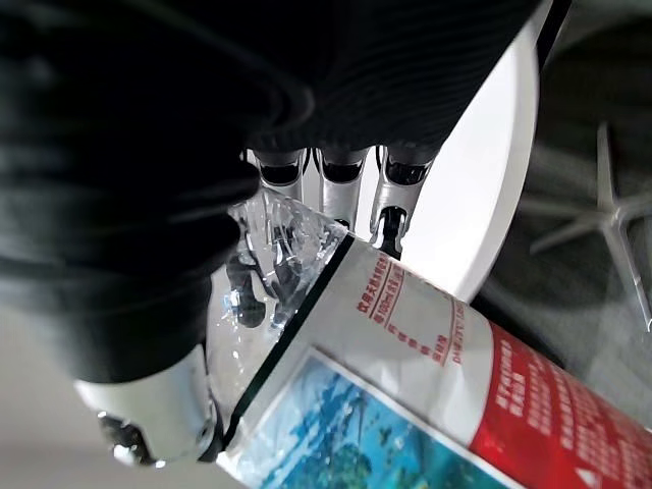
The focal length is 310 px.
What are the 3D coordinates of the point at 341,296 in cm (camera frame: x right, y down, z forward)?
(0.8, 1.2, 9.3)

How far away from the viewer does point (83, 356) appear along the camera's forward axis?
0.055 m

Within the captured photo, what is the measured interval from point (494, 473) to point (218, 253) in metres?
0.087

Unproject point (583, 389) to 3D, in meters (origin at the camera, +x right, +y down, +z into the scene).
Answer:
(0.091, 0.046, 0.105)

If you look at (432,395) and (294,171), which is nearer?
(432,395)

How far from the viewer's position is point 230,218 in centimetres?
6.1

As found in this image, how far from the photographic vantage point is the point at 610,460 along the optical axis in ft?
0.281

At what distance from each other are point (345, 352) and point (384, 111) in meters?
0.063

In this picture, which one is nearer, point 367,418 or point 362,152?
point 367,418

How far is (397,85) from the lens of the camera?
0.060m

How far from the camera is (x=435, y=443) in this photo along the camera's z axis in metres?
0.080

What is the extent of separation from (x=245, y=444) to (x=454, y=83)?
100mm

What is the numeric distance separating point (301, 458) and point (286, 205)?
73 millimetres

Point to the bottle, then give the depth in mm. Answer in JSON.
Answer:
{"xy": [397, 337], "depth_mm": 90}

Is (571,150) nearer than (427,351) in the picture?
No

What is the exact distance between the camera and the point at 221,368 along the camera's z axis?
8.9 cm

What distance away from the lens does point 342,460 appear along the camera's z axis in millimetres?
79

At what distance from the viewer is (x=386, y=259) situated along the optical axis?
0.101m
